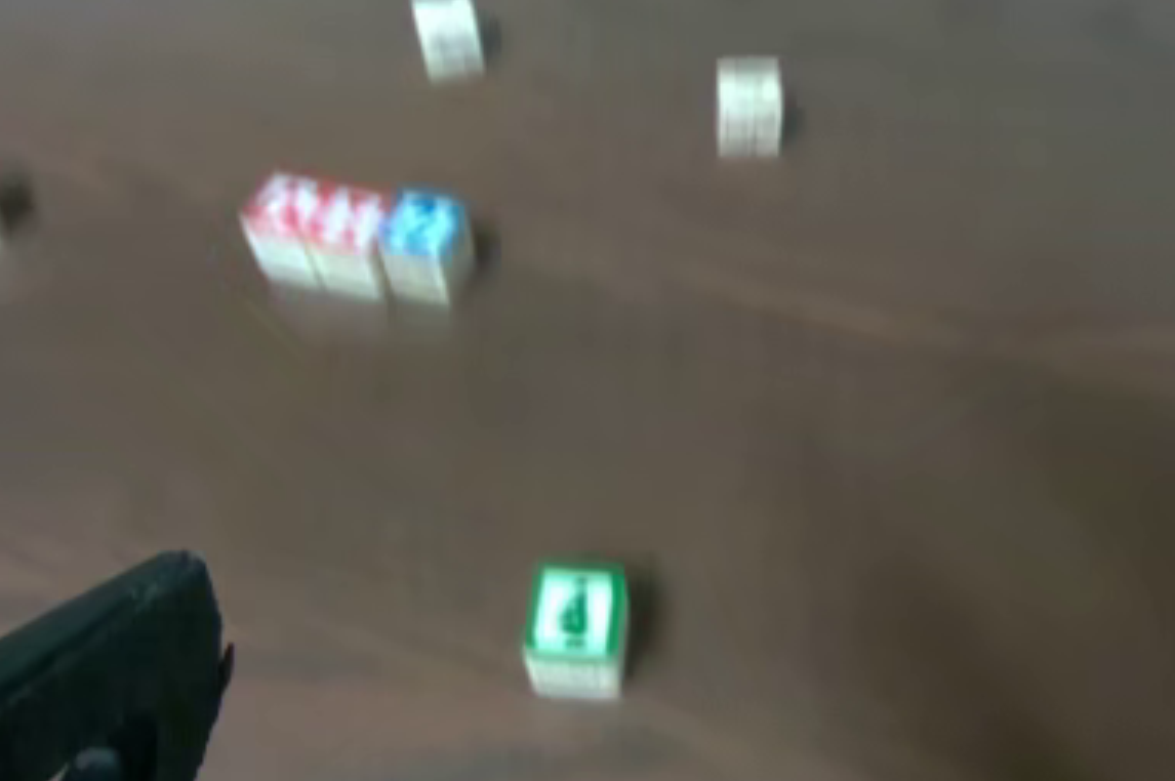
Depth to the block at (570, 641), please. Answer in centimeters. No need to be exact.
31 centimeters
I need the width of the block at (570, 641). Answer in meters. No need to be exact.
0.03 meters
